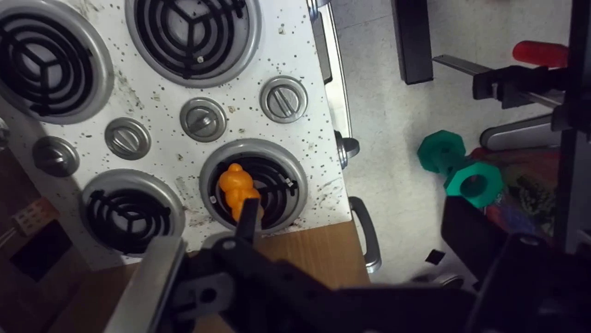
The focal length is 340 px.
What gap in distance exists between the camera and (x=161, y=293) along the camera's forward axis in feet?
0.288

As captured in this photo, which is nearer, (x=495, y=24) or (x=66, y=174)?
(x=66, y=174)

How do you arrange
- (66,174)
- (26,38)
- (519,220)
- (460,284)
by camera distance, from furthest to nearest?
(460,284)
(519,220)
(66,174)
(26,38)

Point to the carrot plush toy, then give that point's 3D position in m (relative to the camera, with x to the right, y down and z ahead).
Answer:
(236, 185), at (-0.066, 0.020, 0.380)

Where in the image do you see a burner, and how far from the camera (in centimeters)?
(275, 192), 41.1 centimeters

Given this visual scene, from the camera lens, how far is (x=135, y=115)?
0.388 metres

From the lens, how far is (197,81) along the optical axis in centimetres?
36.7

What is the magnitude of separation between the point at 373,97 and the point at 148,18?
0.738 metres

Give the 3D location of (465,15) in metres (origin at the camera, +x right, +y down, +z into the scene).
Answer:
(0.435, -0.388, 0.868)

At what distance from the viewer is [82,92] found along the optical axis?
14.64 inches

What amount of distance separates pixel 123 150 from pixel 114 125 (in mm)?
31

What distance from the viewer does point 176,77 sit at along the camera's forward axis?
36.7 cm

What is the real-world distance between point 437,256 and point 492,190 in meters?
0.465

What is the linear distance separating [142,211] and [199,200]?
0.071m

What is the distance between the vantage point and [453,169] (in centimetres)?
85.3

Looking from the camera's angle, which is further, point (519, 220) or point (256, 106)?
point (519, 220)

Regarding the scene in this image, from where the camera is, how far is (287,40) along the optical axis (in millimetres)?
351

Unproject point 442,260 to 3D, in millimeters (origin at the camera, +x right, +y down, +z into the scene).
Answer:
(535, 339, 1234)

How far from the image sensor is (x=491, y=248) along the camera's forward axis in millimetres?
125
